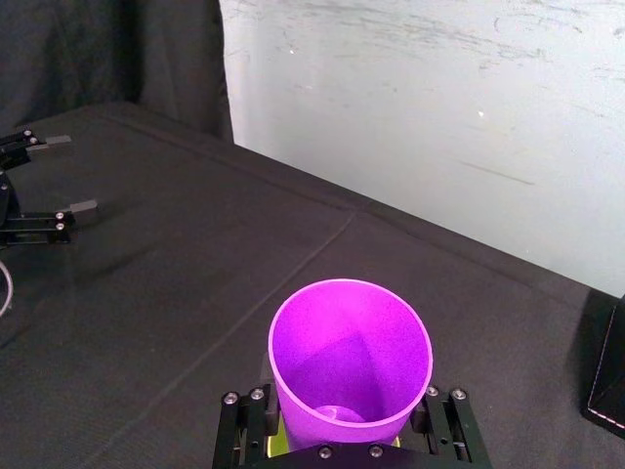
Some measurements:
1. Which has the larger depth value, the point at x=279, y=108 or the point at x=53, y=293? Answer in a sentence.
The point at x=279, y=108 is farther.
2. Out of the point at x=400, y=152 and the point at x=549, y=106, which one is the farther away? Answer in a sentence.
The farther one is the point at x=400, y=152.
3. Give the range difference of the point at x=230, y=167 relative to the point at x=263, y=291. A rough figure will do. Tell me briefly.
About 18 centimeters.
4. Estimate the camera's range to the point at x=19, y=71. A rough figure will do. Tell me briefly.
About 62 centimeters.
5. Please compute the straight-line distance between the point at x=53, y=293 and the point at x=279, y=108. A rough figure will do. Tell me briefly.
About 65 centimeters.
